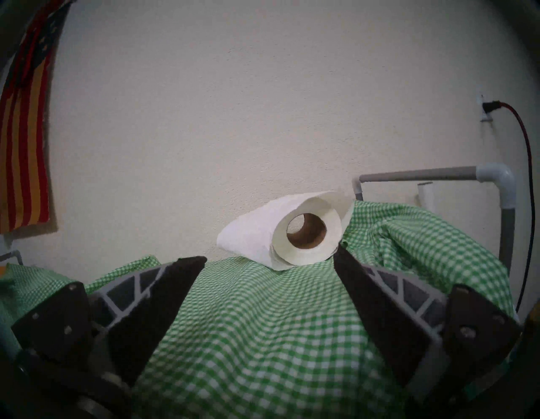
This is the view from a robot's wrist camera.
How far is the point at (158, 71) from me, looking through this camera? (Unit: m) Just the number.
0.389
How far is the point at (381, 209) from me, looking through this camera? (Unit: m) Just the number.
0.235
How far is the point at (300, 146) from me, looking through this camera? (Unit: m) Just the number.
0.409
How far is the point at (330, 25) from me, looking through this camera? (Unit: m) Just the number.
0.392
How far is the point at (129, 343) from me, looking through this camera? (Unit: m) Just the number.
0.055
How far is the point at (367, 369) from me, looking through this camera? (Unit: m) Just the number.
0.075
